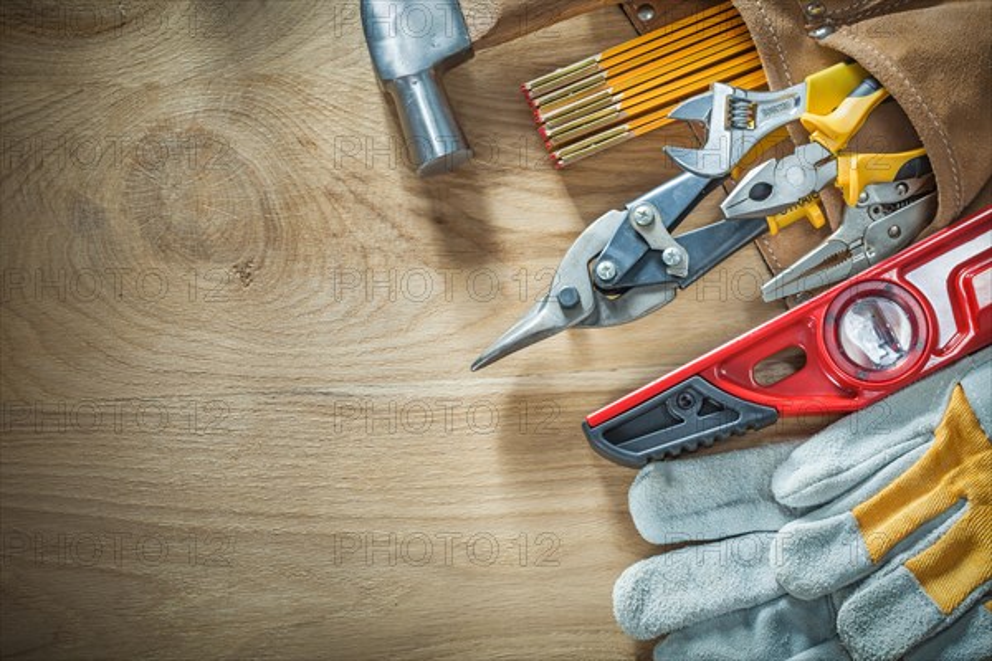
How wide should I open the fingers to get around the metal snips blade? 0.034 m
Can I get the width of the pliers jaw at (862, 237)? 0.029 m
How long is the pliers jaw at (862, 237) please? 0.096 m
